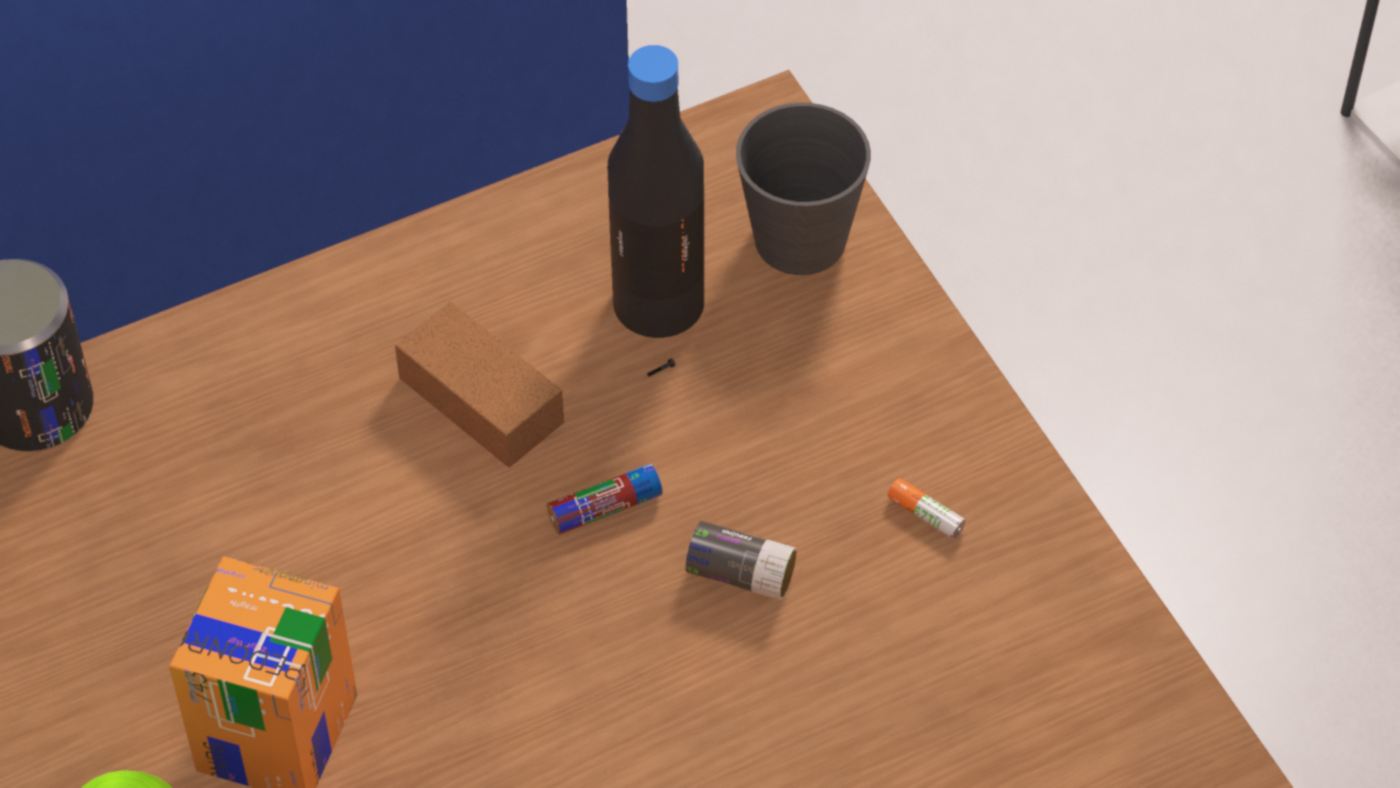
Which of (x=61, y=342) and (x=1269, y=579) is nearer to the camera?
(x=61, y=342)

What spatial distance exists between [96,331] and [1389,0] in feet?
4.41

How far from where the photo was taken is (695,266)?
2.05 metres

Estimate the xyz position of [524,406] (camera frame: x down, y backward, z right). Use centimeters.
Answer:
(0.8, -201.6, -10.9)

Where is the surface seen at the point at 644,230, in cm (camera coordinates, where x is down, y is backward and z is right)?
(-10.1, -200.5, -3.4)

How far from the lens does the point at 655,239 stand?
2011 mm

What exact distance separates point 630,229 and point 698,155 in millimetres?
64

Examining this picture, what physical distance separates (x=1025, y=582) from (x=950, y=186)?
3.567 feet

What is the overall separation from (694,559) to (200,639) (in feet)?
1.03

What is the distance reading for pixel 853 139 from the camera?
209.1cm

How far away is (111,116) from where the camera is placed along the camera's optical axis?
93.48 inches

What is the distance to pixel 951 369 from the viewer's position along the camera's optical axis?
207.7 centimetres

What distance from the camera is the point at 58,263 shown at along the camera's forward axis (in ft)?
8.09

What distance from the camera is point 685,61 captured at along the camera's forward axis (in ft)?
10.22

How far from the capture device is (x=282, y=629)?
1823 millimetres

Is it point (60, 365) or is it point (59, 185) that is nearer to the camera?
point (60, 365)

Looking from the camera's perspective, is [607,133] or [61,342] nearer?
[61,342]
